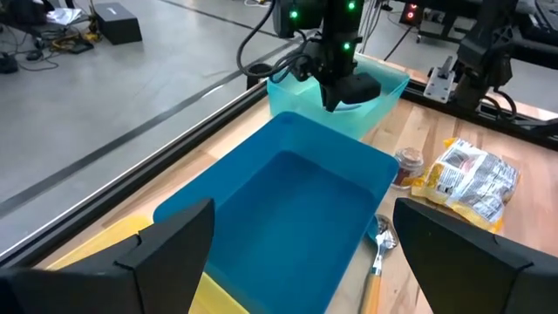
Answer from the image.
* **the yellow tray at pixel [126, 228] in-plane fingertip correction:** 15.9 centimeters to the left; 9.8 centimeters down
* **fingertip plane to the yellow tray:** 13.4 centimeters
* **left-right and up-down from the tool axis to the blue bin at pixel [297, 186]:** 1.2 centimeters to the right; 12.1 centimeters down
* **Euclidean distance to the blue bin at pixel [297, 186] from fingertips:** 30.3 centimeters
